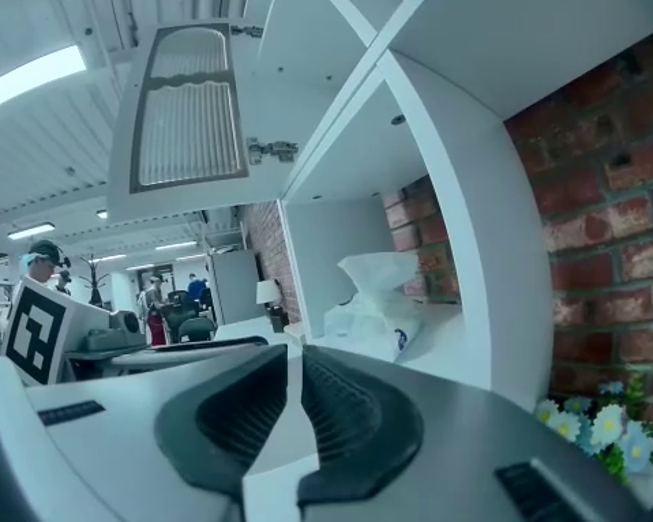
Q1. Given 4 centimetres, is the spot at pixel (233,371) nearer the camera than that?
(A) No (B) Yes
A1. A

Q2. Figure out whether the spot at pixel (221,132) or the spot at pixel (158,258) is nearer the camera.
(A) the spot at pixel (221,132) (B) the spot at pixel (158,258)
A2. A

Q3. What distance separates the spot at pixel (361,281) from the camera?
(A) 25.6 centimetres (B) 16.8 centimetres
A3. A

Q4. In this image, is the spot at pixel (236,303) over 110 centimetres away from the camera?
(A) No (B) Yes
A4. B

